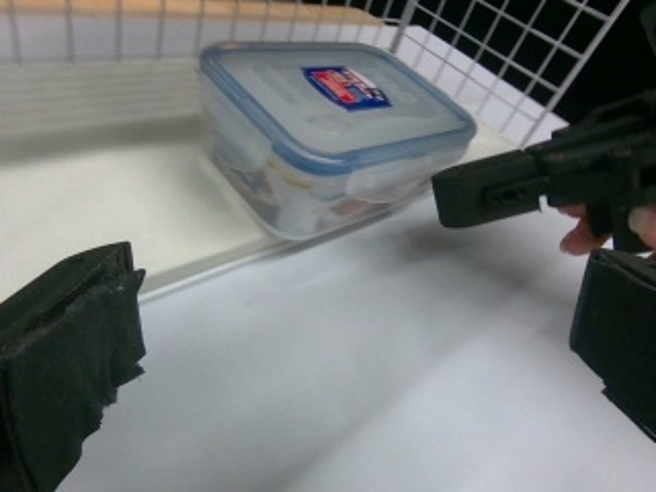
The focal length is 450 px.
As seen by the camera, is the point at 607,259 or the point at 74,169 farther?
the point at 74,169

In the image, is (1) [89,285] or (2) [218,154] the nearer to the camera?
(1) [89,285]

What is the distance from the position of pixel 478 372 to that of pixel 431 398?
0.105ft

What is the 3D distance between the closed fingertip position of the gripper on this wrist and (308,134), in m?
0.080

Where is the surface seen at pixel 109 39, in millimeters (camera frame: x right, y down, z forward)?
(-135, -127, 269)

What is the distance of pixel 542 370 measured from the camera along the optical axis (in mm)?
218

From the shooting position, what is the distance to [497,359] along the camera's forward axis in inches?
8.37

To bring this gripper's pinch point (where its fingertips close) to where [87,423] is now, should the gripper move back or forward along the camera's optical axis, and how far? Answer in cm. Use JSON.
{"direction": "back", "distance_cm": 4.7}

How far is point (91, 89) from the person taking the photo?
0.768 ft

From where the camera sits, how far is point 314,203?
0.181 meters

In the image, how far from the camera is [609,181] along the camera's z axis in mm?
167

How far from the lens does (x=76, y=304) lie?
0.064m

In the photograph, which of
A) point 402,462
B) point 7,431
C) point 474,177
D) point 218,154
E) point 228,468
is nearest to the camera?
point 7,431

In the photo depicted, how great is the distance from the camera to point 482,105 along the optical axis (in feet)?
1.367

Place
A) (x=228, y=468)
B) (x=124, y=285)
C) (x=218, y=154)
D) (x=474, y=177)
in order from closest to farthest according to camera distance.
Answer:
(x=124, y=285) < (x=228, y=468) < (x=474, y=177) < (x=218, y=154)

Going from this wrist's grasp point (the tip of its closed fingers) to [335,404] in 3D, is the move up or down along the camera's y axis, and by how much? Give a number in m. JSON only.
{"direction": "down", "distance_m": 0.053}

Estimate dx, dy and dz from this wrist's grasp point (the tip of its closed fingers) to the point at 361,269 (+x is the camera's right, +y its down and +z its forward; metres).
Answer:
(0.011, 0.004, 0.112)

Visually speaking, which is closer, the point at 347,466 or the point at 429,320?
the point at 347,466

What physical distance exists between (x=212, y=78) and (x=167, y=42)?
0.131 meters

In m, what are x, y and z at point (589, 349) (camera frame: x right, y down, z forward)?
(0.052, 0.021, 0.089)

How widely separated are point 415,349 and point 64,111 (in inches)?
8.04

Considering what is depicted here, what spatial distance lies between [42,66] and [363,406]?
240mm

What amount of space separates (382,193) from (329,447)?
0.113 metres

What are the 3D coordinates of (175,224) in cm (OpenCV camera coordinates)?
(-6.6, -0.9, 18.9)

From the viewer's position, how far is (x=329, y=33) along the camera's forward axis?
435 mm

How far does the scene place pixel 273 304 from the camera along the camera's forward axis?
0.630 ft

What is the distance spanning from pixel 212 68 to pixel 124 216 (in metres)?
0.073
